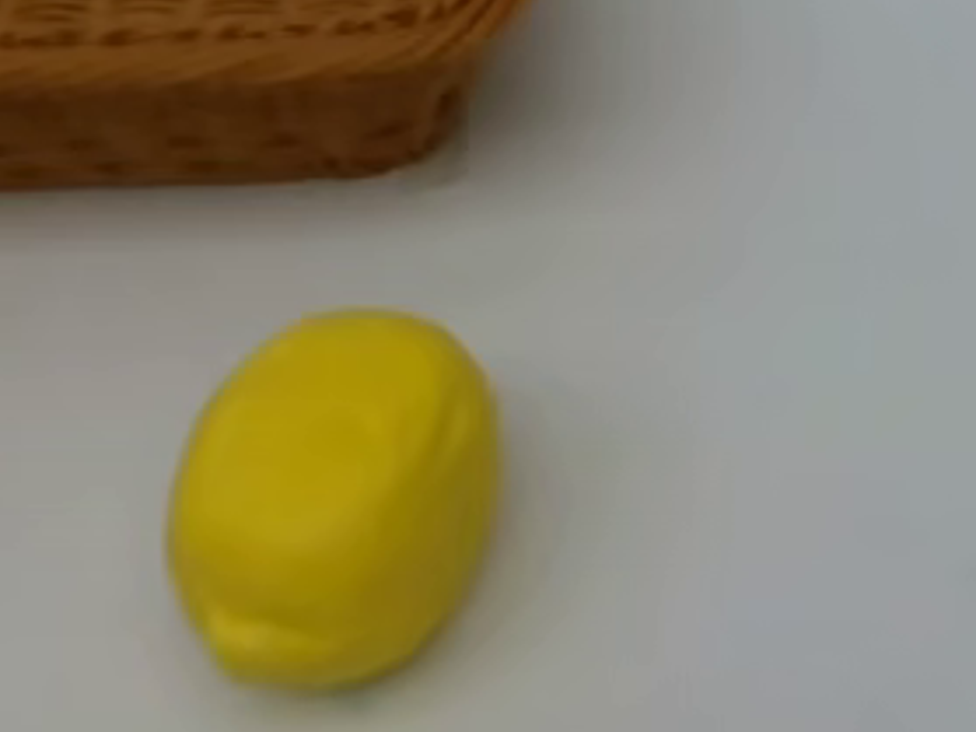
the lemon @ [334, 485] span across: 0.07 m
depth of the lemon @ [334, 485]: 0.41 m
